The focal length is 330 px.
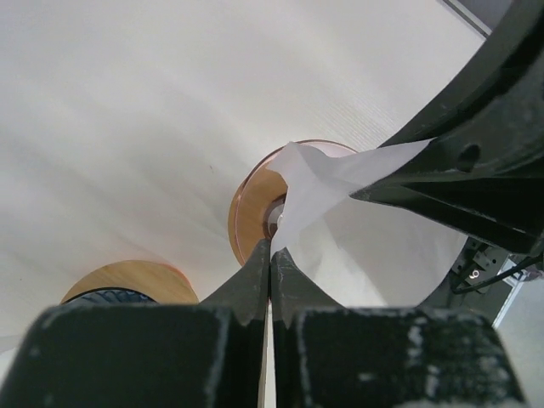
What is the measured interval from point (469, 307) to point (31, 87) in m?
0.638

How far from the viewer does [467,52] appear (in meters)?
0.500

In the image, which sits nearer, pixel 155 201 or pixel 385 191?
pixel 385 191

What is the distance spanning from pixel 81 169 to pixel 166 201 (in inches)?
4.25

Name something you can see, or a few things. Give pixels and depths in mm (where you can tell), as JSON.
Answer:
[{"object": "dripper", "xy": [251, 212], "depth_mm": 282}, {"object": "filter", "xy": [340, 221]}]

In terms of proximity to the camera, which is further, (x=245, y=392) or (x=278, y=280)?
(x=278, y=280)

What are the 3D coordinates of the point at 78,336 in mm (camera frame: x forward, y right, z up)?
(33, -20, -14)

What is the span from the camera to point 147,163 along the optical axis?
0.413m

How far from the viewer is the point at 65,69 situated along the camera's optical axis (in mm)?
408

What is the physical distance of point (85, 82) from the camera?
0.410m

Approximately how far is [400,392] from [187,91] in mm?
447

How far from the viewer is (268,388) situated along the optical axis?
9.9 centimetres

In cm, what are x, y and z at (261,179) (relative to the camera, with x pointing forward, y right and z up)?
(28.4, -1.1, 2.0)

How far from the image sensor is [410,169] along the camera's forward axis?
119 millimetres

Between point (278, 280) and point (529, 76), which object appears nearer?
point (529, 76)

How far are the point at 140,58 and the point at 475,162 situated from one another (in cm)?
43.8

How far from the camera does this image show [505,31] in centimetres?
8.8

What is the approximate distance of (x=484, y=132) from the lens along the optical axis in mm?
89
